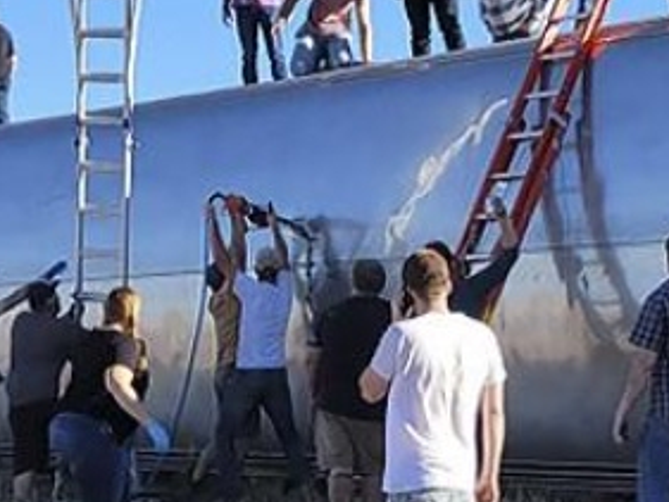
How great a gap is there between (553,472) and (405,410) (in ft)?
10.4

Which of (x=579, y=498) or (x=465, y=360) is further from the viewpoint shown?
(x=579, y=498)

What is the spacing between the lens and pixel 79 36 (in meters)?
11.9

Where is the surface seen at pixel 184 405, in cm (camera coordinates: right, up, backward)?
(-89, -92, -1128)

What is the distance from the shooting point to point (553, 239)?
30.4ft

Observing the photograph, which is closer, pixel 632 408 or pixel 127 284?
pixel 632 408

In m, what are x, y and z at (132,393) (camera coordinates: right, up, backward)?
(-0.92, -0.65, -8.72)

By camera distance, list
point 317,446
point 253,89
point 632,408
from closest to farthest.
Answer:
point 632,408
point 317,446
point 253,89

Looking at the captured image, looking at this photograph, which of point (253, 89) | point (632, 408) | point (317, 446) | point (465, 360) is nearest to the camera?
point (465, 360)

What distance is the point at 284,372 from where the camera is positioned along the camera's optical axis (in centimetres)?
1041

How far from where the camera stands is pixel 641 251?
28.9ft

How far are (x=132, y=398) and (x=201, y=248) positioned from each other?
8.50 ft

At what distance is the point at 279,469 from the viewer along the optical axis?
10823mm

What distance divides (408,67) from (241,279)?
4.85 feet

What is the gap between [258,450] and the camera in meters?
11.0

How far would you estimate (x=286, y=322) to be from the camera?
10523 mm

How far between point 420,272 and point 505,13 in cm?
568

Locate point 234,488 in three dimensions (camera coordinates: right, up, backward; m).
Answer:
(-0.56, -1.33, -10.56)

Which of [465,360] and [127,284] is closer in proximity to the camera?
[465,360]

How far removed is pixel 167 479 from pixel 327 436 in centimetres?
219

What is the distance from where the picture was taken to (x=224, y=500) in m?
10.5

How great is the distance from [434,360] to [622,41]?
11.3 ft

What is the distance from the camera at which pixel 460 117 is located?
9.86m
